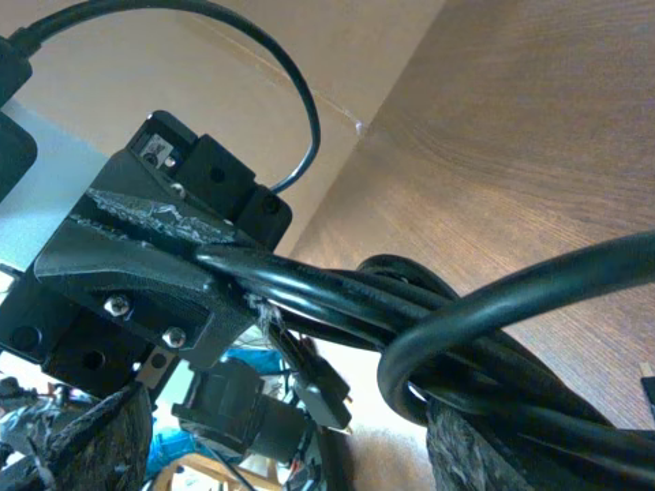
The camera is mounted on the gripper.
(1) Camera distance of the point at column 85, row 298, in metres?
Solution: 0.125m.
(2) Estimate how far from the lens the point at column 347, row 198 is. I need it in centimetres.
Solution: 85.3cm.
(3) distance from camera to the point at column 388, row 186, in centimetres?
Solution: 70.8cm.
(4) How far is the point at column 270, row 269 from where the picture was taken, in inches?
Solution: 3.4in.
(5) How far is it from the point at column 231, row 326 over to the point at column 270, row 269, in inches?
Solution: 1.4in.
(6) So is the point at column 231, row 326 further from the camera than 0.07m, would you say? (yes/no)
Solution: Yes.
